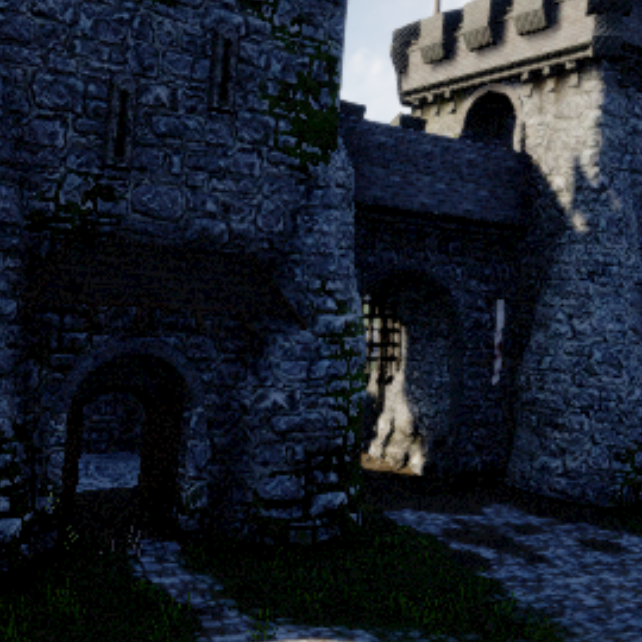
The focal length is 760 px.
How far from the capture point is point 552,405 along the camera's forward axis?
25026 millimetres

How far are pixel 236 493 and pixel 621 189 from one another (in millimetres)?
15738

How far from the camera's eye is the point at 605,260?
24.4 meters

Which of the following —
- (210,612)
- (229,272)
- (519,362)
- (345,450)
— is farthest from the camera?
(519,362)

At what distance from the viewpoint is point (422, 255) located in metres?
25.0

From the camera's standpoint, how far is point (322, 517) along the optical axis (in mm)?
18508

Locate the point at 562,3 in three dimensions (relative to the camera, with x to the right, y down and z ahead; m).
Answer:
(8.18, -10.87, 25.02)

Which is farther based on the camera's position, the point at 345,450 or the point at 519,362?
the point at 519,362

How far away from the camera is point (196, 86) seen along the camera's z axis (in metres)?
16.8

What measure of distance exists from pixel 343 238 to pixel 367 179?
4541 millimetres

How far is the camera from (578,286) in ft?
81.2

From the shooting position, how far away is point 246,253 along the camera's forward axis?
696 inches

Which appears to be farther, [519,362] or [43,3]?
[519,362]

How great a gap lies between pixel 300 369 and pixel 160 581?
5.46 meters

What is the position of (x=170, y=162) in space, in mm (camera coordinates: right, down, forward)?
(-3416, -3614, 16627)

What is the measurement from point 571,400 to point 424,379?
516 centimetres

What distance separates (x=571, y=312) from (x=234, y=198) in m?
12.6

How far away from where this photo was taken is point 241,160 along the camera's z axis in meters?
17.6

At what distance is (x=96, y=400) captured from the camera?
80.2 ft

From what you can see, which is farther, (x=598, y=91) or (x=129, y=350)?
(x=598, y=91)

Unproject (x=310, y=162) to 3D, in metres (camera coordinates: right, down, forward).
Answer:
(-0.29, -4.02, 18.61)

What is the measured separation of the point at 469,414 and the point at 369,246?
7.14 m

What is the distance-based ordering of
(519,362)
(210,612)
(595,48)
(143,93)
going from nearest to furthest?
(210,612)
(143,93)
(595,48)
(519,362)
